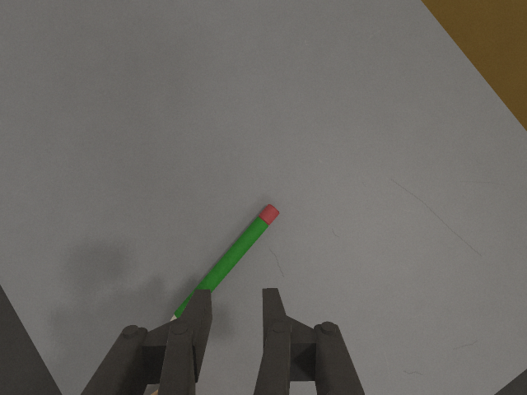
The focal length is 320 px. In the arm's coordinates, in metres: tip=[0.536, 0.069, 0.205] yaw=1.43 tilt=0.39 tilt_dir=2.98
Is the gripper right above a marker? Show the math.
Marker: pixel (234, 254)
Going straight down, the gripper lands at: (247, 272)
Error right in the image ≈ -0.010 m
Error up in the image ≈ 0.015 m
Image right, in the arm's axes = (cos(yaw), sin(yaw)) = (cos(1.43), sin(1.43)) = (0.140, 0.990)
Image up, in the arm's axes = (-sin(yaw), cos(yaw)) = (-0.990, 0.140)
Move = error right × image right + error up × image up = -0.010 × (0.140, 0.990) + 0.015 × (-0.990, 0.140) = (-0.016, -0.008) m
New position = tip + move = (0.536, 0.069) + (-0.016, -0.008) = (0.520, 0.061) m
Length of the move = √((-0.016)² + (-0.008)²) = 0.018 m
Lined up (within 0.02 m)? 0.018 < 0.02, so yes
